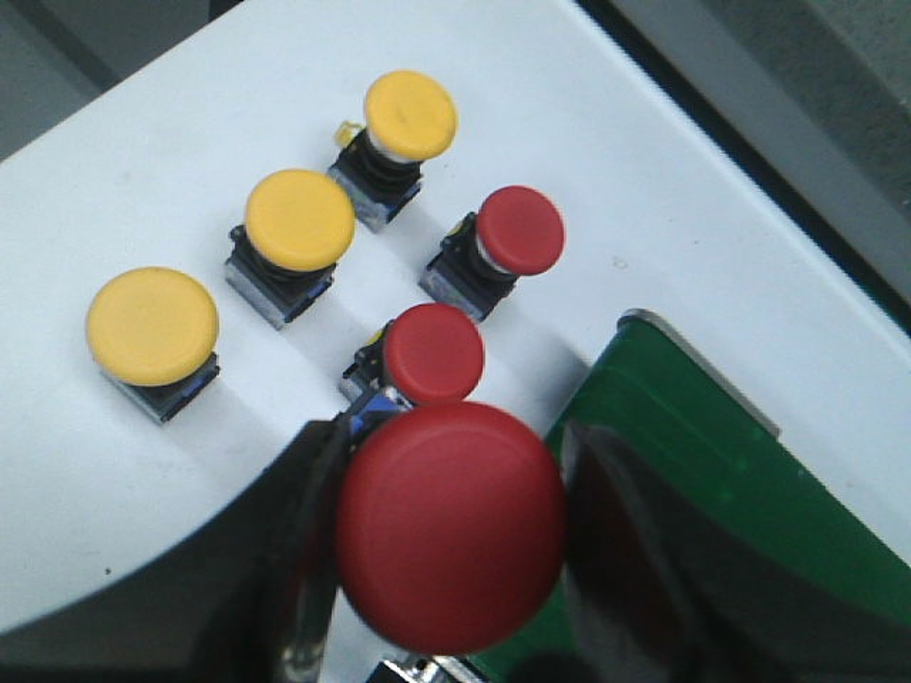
How much distance separates the camera from the green belt near (712, 470)? Round it. Don't use digits.
Twenty-eight centimetres
What's the actual width across the big red button near (450, 524)? Round it. Don't use digits.
Four centimetres
What is the distance between the camera and the big red button near (450, 524)? Round it. Don't use digits.
Eleven centimetres
